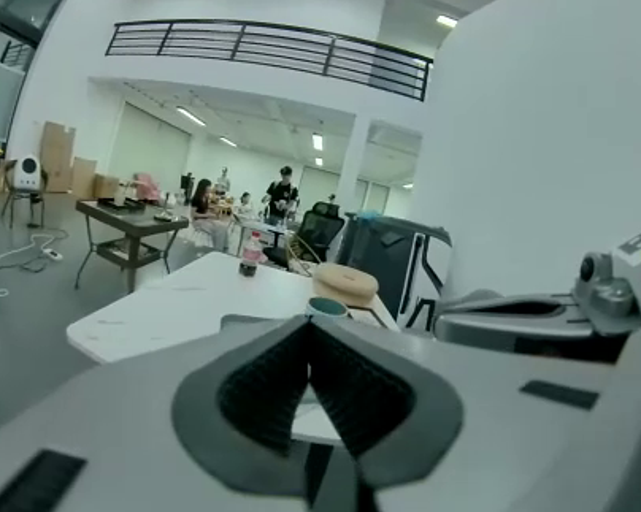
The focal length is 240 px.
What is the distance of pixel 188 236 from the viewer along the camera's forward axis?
3.562 meters

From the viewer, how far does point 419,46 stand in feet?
9.796

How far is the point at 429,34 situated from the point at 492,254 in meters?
4.223

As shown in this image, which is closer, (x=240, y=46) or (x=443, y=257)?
(x=443, y=257)

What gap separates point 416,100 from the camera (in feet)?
8.979

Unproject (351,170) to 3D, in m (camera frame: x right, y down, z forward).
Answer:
(0.417, -1.106, 2.976)

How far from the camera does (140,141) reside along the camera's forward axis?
15.887 ft

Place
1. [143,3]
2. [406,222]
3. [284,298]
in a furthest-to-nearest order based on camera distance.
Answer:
[143,3] > [406,222] > [284,298]

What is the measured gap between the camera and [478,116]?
5.281 ft

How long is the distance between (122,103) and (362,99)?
5.488 m

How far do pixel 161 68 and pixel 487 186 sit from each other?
191.58 inches

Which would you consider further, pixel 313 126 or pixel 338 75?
pixel 313 126

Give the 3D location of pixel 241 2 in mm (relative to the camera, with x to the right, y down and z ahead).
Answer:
(-1349, -4336, 2557)

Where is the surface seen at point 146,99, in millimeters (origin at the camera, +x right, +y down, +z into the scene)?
(-4165, -3533, 4034)

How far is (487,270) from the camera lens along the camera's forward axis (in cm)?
139.2

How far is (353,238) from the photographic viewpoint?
232.9 cm

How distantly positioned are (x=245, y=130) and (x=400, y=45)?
385.8cm

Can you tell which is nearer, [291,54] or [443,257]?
[443,257]

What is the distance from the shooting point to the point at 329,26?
2.677 meters

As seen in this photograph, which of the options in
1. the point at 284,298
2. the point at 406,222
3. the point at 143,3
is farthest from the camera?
the point at 143,3

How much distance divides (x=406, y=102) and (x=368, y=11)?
1891mm

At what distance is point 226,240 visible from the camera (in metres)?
3.588

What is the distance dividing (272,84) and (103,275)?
312.5 cm
